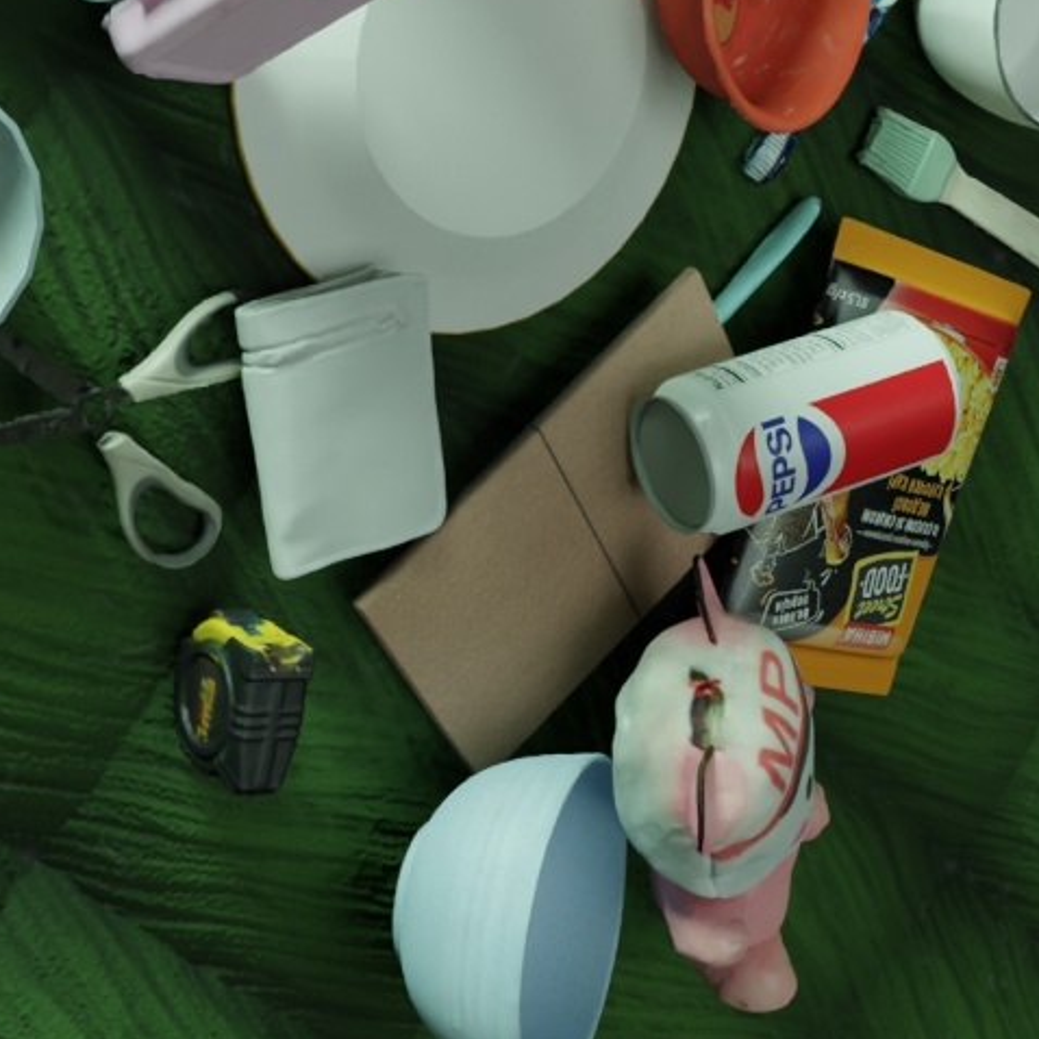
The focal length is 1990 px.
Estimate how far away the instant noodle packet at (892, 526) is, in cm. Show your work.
Endpoints: (949, 256), (808, 680)
True size ≈ 21.8 cm
Size in the image = √((949 - 808)² + (680 - 256)²) = 447 px
Distance = focal length × true size / size in the image = 1990 × 21.8 / 447 = 97.1 cm
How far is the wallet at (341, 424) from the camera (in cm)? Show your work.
Endpoints: (329, 280), (356, 558)
True size ≈ 11.2 cm
Size in the image = √((356 - 329)² + (558 - 280)²) = 279 px
Distance = focal length × true size / size in the image = 1990 × 11.2 / 279 = 79.9 cm
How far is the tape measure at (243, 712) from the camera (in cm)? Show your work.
Endpoints: (243, 608), (243, 795)
True size ≈ 7.5 cm
Size in the image = 795 - 608 = 187 px
Distance = focal length × true size / size in the image = 1990 × 7.5 / 187 = 79.8 cm
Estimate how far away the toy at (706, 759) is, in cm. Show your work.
Endpoints: (697, 560), (760, 1012)
True size ≈ 20.8 cm
Size in the image = √((760 - 697)² + (1012 - 560)²) = 456 px
Distance = focal length × true size / size in the image = 1990 × 20.8 / 456 = 90.8 cm
